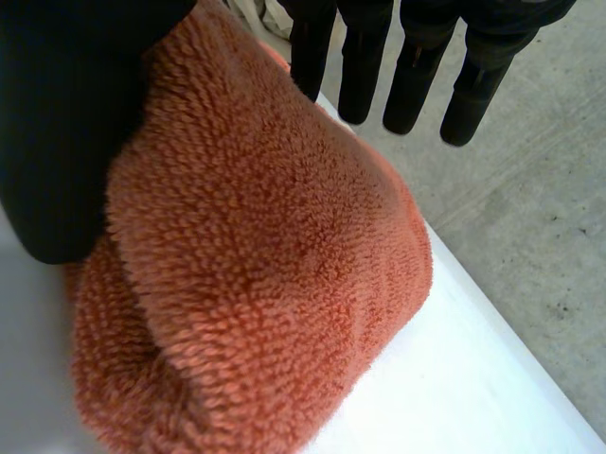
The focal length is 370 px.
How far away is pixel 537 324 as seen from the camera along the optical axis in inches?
22.12

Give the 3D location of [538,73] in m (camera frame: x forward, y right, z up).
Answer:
(0.591, 0.382, 0.242)

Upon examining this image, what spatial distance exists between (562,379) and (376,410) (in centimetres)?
53.5

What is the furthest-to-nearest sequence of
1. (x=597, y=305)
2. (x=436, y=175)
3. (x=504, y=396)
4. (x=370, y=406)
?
(x=436, y=175) > (x=597, y=305) > (x=504, y=396) > (x=370, y=406)

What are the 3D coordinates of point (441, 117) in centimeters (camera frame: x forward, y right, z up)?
(66.8, 25.5, 19.1)

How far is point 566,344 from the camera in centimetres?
54.0

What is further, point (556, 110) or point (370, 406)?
point (556, 110)

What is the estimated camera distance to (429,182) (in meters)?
0.67

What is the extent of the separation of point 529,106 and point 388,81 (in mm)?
253

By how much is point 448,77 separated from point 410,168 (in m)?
0.18

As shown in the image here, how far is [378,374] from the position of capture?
0.599 ft

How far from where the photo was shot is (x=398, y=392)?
0.603 ft

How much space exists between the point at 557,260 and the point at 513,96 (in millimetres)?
272

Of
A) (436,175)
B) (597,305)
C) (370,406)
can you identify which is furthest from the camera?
(436,175)

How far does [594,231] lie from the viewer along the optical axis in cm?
53.5

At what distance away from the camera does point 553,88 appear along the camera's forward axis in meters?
0.58

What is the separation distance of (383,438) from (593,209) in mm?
562

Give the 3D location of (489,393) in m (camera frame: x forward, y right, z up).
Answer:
(0.276, 0.141, -0.127)

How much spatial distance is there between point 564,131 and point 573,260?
196mm

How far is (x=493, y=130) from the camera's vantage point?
24.42 inches

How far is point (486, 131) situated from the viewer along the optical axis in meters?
0.63

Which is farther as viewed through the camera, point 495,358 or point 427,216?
point 427,216

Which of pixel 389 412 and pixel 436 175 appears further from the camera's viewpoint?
pixel 436 175
